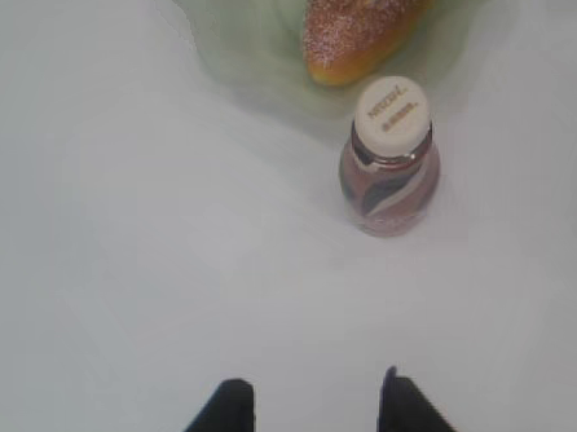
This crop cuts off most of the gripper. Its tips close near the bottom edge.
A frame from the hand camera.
Are the gripper fingertips closer than 10 cm to the bread?
no
